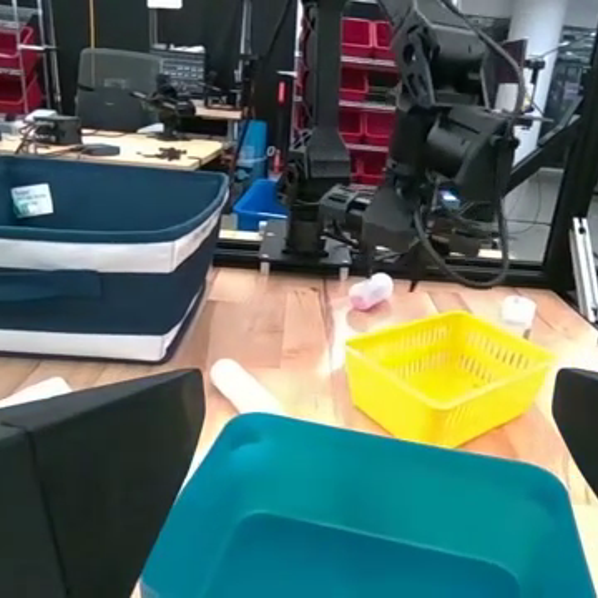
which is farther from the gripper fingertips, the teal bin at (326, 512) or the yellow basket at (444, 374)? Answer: The yellow basket
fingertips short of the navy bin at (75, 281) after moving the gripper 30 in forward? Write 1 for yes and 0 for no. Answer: 0
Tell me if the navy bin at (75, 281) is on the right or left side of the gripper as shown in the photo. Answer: Left
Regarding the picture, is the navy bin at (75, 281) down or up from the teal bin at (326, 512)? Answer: Up
